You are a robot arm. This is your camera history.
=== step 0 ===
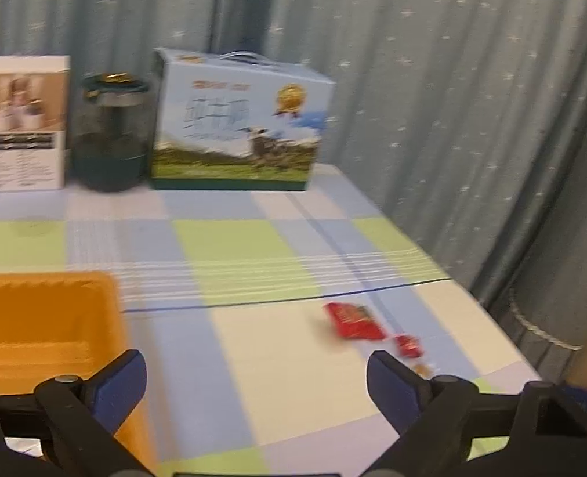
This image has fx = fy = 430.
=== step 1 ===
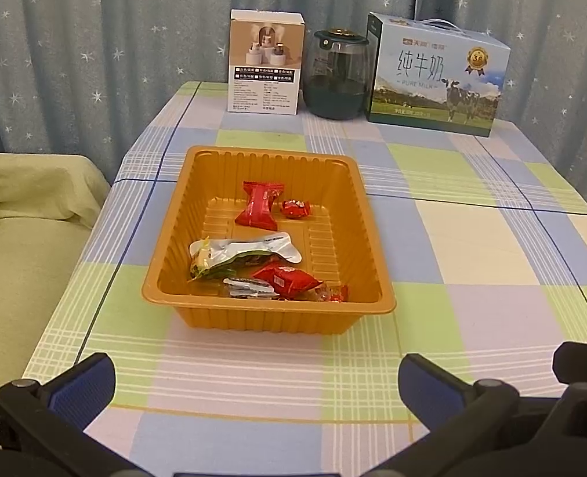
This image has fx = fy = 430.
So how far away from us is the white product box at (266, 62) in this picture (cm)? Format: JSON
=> {"estimate_cm": 75.0}
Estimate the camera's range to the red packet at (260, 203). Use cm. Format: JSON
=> {"estimate_cm": 52.2}
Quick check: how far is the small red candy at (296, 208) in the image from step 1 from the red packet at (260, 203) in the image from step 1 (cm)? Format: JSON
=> {"estimate_cm": 4.9}
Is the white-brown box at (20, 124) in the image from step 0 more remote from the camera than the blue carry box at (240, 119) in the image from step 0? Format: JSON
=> {"estimate": false}
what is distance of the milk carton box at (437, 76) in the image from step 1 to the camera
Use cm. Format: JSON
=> {"estimate_cm": 77.3}
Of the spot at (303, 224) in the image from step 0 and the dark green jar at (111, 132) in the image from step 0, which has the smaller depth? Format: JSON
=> {"estimate": "dark green jar at (111, 132) in the image from step 0"}
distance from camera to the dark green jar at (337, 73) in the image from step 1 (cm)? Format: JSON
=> {"estimate_cm": 76.6}
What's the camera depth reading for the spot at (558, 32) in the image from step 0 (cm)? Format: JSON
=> {"estimate_cm": 98.9}
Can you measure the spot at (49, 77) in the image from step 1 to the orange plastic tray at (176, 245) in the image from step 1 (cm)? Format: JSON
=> {"estimate_cm": 89.8}
